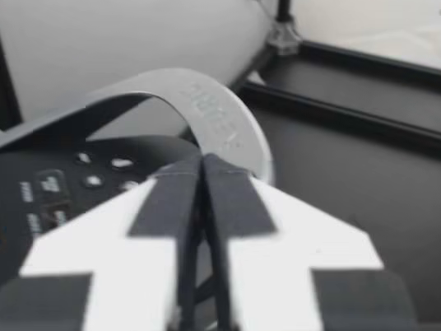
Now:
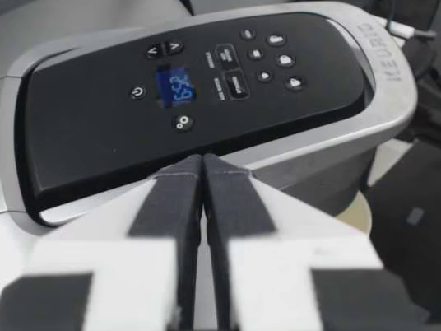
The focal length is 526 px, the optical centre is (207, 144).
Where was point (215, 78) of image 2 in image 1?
[32, 214]
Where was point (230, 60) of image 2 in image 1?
[56, 190]
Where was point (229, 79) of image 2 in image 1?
[51, 215]
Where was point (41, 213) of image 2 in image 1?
out of view
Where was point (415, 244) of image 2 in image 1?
out of view
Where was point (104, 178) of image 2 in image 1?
out of view
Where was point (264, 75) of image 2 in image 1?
hidden
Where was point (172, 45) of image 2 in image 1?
out of view
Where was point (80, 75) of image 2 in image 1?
out of view
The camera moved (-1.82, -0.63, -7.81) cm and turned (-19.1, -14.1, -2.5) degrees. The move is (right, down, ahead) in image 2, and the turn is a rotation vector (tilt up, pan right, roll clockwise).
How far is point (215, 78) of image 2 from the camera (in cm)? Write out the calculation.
In image 1: (32, 214)
Lens distortion: small
With the camera's turn undone = (32, 214) rotated by (19.1, 14.1, 2.5) degrees = (168, 32)
Shift in x = 168 - 215 = -47 px
Pixels from centre = 168 - 207 = -39 px
Depth = (focal length × move right - pixels from centre × move ahead) / shift = (526 × (-1.82) - (-39) × (-7.81)) / (-47) = (-957.32 - 304.59) / (-47) = -1261.91 / (-47) = 26.8 cm
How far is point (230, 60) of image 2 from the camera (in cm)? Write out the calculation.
In image 1: (56, 190)
Lens distortion: small
With the camera's turn undone = (56, 190) rotated by (19.1, 14.1, 2.5) degrees = (190, 9)
Shift in y = 9 - 60 = -51 px
Pixels from centre = 9 - 144 = -135 px
Depth = (focal length × move down - pixels from centre × move ahead) / shift = (526 × (-0.63) - (-135) × (-7.81)) / (-51) = (-331.38 - 1054.35) / (-51) = -1385.73 / (-51) = 27.2 cm
